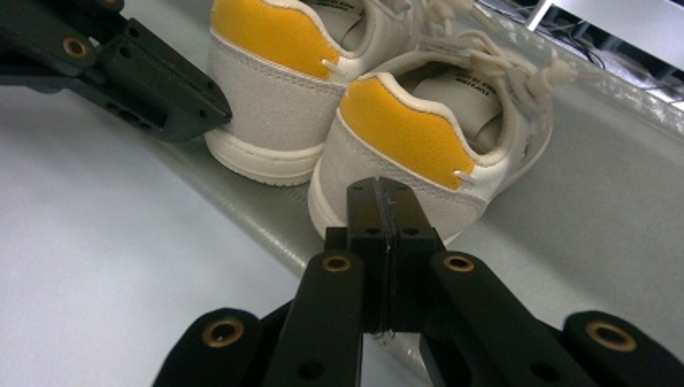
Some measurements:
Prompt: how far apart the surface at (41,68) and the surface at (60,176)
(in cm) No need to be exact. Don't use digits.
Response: Six centimetres.

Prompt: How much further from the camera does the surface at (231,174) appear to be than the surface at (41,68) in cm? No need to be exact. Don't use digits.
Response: Five centimetres.

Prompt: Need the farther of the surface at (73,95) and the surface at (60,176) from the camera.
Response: The surface at (73,95).

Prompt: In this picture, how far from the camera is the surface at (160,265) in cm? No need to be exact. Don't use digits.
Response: Thirteen centimetres.

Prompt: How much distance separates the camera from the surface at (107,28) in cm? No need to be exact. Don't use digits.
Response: Eleven centimetres.

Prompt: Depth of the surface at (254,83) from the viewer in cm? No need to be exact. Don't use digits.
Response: Twelve centimetres.

